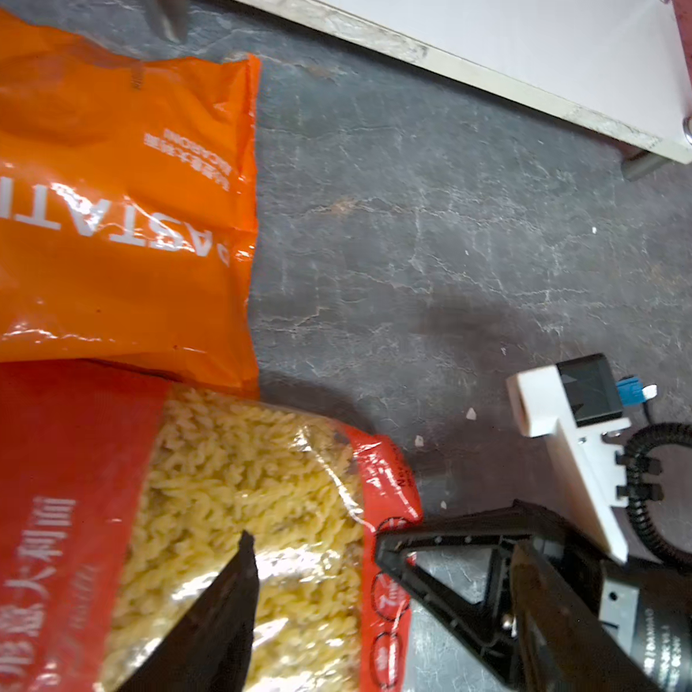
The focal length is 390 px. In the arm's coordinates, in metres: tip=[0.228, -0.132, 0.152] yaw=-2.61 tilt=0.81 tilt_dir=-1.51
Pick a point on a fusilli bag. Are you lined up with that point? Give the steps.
Fusilli bag: at (98, 479)
Where the gripper would land, going straight down: (289, 511)
Error right in the picture ≈ -0.076 m
Error up in the picture ≈ 0.016 m
Picture right, in the arm's axes = (cos(yaw), sin(yaw)) = (cos(-2.61), sin(-2.61)) = (-0.862, -0.507)
Picture up, in the arm's axes = (-sin(yaw), cos(yaw)) = (0.507, -0.862)
Move = error right × picture right + error up × picture up = -0.076 × (-0.862, -0.507) + 0.016 × (0.507, -0.862) = (0.074, 0.025) m
Target = tip + move = (0.228, -0.132) + (0.074, 0.025) = (0.302, -0.107) m
Length of the move = √(0.074² + 0.025²) = 0.078 m
Lined up (within 0.02 m)? 0.078 ≥ 0.02, so no
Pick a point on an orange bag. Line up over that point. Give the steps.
Orange bag: at (45, 169)
Where the gripper would land, going straight down: (289, 511)
Error right in the picture ≈ -0.105 m
Error up in the picture ≈ 0.127 m
Picture right, in the arm's axes = (cos(yaw), sin(yaw)) = (cos(-2.61), sin(-2.61)) = (-0.862, -0.507)
Picture up, in the arm's axes = (-sin(yaw), cos(yaw)) = (0.507, -0.862)
Move = error right × picture right + error up × picture up = -0.105 × (-0.862, -0.507) + 0.127 × (0.507, -0.862) = (0.155, -0.056) m
Target = tip + move = (0.228, -0.132) + (0.155, -0.056) = (0.383, -0.188) m
Length of the move = √(0.155² + (-0.056)²) = 0.165 m
Already lined up (within 0.02 m)? 0.165 ≥ 0.02, so no
